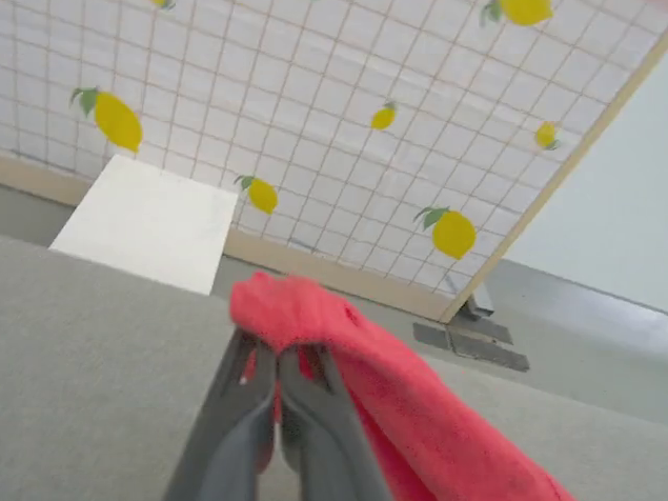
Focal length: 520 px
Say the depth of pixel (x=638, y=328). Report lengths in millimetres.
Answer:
1340 millimetres
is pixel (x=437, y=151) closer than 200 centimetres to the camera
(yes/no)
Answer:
Yes
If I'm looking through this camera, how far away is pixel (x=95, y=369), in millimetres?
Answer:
295 millimetres
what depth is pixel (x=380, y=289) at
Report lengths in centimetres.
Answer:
101.0 centimetres
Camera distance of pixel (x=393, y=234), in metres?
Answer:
0.927 metres
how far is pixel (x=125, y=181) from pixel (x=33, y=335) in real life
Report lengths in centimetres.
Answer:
53.7 centimetres
